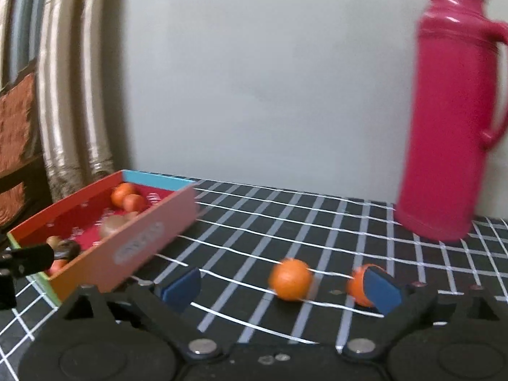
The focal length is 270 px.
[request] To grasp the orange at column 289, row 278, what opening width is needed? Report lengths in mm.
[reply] 37 mm
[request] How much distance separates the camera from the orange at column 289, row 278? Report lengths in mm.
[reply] 228 mm
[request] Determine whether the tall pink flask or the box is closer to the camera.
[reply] The box
